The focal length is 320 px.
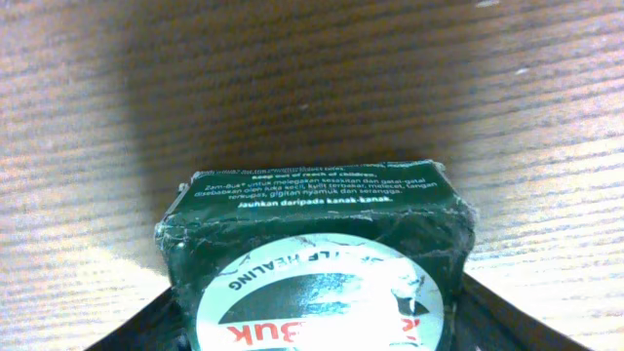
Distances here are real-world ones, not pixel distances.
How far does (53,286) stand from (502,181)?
137 mm

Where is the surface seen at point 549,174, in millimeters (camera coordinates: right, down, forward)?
(64, 0, 84)

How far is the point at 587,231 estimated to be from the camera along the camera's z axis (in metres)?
0.091

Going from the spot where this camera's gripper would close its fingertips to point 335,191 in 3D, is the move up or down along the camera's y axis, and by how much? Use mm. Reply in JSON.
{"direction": "up", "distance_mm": 31}

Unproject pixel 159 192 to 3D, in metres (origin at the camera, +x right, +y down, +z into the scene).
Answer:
(-0.040, 0.005, 0.085)

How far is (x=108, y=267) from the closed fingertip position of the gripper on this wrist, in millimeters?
61

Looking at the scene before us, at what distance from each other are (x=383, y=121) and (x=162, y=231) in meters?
0.055

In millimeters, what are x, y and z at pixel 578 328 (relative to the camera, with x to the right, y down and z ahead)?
(92, 53, 108)

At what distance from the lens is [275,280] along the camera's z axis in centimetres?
6.2

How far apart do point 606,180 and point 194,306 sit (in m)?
0.109

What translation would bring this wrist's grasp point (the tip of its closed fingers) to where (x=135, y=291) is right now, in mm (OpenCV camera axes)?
(-55, 2, 5)

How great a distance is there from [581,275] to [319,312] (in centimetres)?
9.0

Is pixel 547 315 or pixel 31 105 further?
pixel 547 315

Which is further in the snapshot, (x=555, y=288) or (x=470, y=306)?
(x=555, y=288)

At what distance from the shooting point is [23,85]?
2.89 inches

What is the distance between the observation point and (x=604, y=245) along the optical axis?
0.307 ft

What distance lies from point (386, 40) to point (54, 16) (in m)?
0.072

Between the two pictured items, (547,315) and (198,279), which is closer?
(198,279)

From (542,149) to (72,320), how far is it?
15.1 centimetres

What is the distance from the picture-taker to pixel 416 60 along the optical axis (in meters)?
0.072

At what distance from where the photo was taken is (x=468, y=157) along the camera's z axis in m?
0.082

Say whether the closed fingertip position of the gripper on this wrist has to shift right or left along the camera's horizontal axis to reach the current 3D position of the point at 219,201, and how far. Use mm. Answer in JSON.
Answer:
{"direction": "left", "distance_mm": 18}

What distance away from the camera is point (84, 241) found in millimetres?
91

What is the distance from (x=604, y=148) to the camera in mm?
81

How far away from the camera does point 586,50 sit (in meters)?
0.071
